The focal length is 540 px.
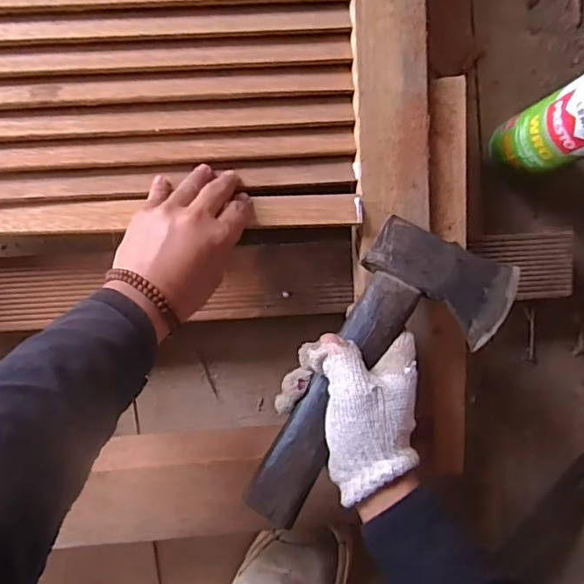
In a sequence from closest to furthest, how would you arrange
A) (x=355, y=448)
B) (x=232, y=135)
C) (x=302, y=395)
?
1. (x=355, y=448)
2. (x=302, y=395)
3. (x=232, y=135)

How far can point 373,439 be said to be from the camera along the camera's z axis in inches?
15.24

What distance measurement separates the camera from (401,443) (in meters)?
0.399

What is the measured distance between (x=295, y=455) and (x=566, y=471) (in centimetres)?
35.7

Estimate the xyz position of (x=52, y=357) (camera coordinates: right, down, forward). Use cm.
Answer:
(-14.6, 3.9, 31.0)

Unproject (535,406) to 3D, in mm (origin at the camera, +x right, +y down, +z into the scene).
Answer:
(262, 127, 606)

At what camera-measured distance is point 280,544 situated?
520 mm

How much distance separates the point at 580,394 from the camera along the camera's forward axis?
614 millimetres

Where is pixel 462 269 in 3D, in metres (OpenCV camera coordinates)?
(0.133, -0.016, 0.447)

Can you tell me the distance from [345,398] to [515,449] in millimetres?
310

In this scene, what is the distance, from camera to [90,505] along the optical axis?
45.4 centimetres

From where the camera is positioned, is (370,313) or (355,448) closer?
(355,448)

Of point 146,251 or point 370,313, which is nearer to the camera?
point 146,251

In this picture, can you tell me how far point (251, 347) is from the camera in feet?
1.788

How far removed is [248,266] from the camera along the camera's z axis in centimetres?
51.3

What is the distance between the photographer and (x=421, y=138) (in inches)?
19.51

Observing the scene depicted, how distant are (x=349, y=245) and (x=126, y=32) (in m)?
0.269

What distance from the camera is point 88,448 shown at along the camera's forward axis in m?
0.319

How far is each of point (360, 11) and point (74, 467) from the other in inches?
17.00

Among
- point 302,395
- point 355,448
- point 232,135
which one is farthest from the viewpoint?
point 232,135

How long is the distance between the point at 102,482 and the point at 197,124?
0.329m

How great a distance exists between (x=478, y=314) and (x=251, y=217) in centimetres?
20.2

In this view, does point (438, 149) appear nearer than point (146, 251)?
No
